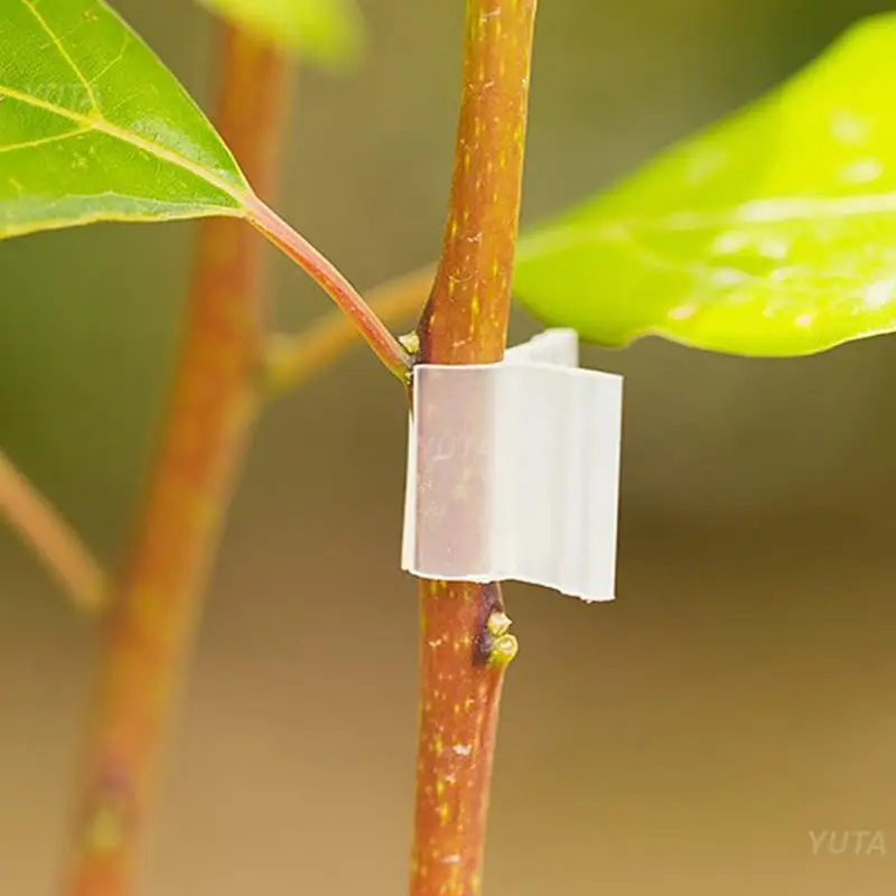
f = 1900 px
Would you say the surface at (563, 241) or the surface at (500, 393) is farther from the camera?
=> The surface at (563, 241).
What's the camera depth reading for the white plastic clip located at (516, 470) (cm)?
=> Approx. 10.4 centimeters.
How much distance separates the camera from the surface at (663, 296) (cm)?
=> Approx. 12.3 centimeters.
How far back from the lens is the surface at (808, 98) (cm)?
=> Approx. 13.1 centimeters.
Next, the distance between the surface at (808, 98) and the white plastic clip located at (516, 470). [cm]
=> Approx. 4.2 centimeters.
